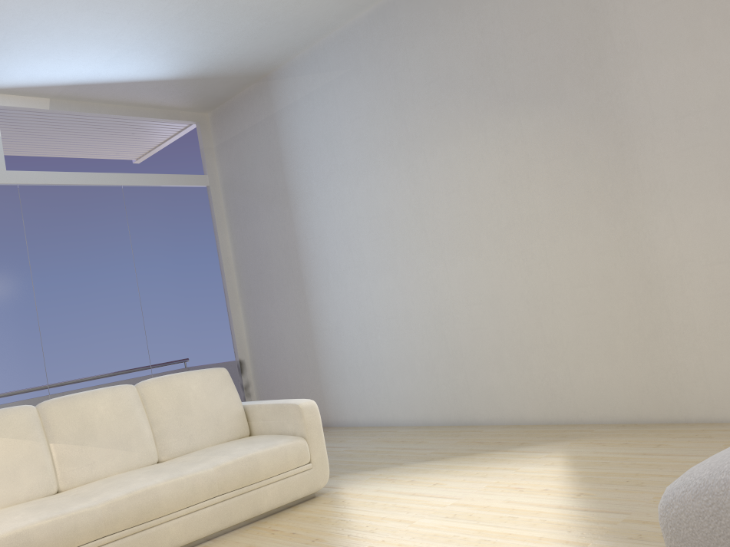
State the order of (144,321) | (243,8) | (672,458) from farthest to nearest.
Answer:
(144,321), (243,8), (672,458)

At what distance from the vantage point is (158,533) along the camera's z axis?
3295 millimetres

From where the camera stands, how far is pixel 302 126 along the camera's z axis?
657 cm

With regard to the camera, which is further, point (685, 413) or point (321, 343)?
point (321, 343)

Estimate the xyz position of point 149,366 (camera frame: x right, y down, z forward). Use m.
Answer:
(-2.15, 0.93, 6.75)

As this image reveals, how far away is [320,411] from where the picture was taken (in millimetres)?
6735

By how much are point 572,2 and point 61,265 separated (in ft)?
16.0

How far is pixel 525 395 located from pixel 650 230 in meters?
1.52

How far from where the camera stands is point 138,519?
3234 millimetres

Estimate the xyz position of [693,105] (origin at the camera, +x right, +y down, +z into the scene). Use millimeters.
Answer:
(1945, -995, 4067)

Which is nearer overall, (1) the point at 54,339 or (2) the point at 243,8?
(2) the point at 243,8

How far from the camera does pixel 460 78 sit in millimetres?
5227

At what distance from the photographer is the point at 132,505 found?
3.22 meters

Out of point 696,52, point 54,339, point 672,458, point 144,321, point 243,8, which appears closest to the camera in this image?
point 672,458

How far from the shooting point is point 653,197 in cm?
427

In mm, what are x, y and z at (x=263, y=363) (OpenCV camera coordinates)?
(-1097, 973, 7347)

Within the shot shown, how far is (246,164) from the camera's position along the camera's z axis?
287 inches

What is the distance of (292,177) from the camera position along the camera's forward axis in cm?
674

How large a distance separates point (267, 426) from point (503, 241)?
2.19m

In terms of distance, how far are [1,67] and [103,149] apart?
240 centimetres

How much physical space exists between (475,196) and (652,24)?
5.45 feet

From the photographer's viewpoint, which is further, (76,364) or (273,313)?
(273,313)

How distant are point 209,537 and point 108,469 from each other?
70cm
